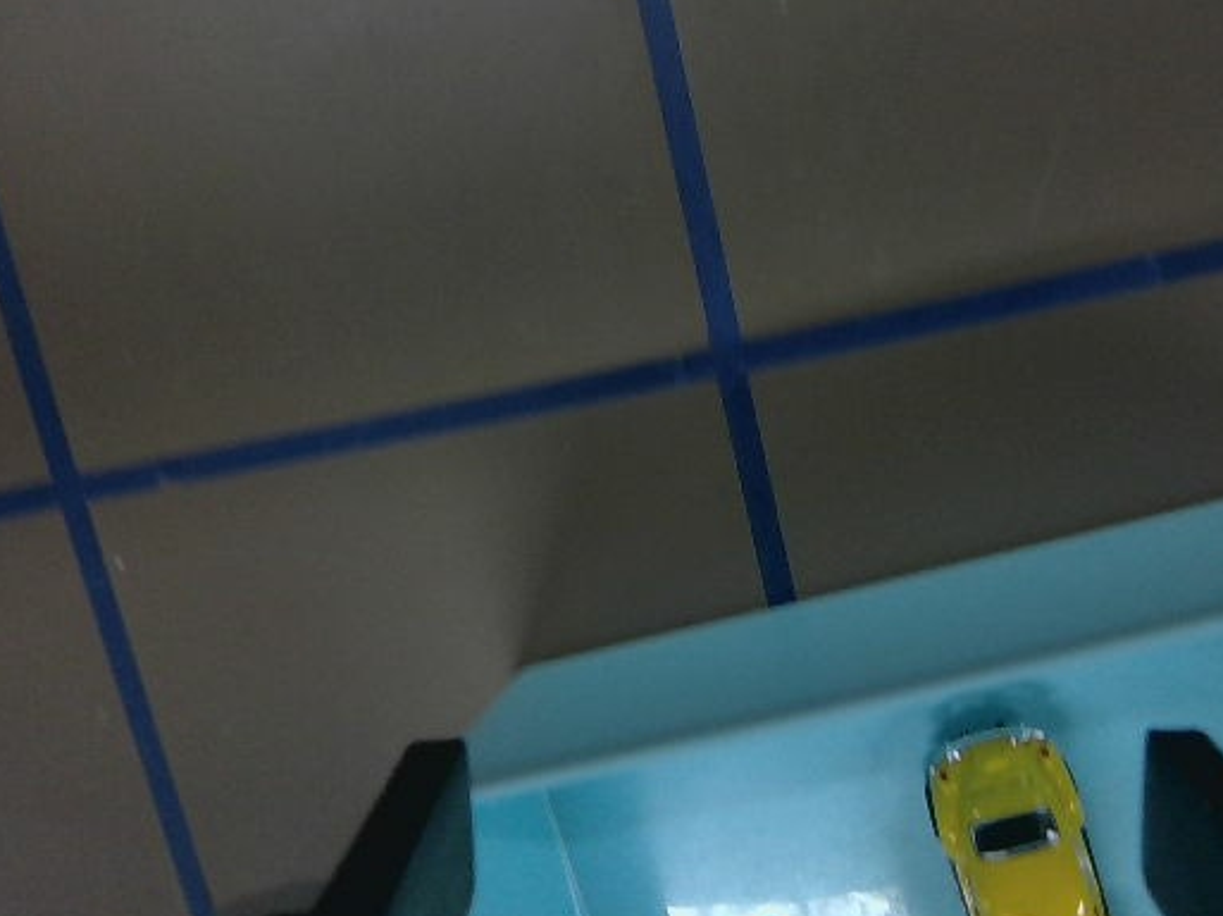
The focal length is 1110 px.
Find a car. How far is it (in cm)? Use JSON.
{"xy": [1002, 790], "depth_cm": 34.3}
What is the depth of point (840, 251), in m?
0.354
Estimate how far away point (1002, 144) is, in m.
0.345
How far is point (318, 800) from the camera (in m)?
0.403
